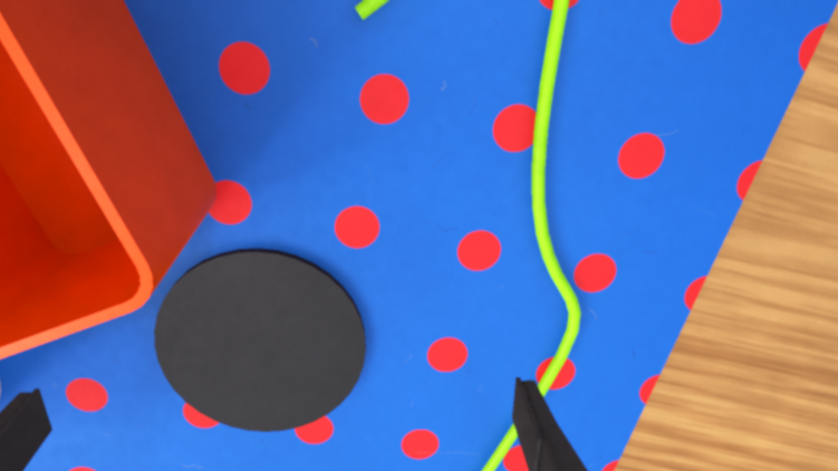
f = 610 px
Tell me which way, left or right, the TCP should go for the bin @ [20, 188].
Left
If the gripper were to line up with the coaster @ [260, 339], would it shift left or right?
Left
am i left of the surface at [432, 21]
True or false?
True
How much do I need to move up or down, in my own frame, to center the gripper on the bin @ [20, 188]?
0.017 m up
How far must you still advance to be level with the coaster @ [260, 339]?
0.107 m
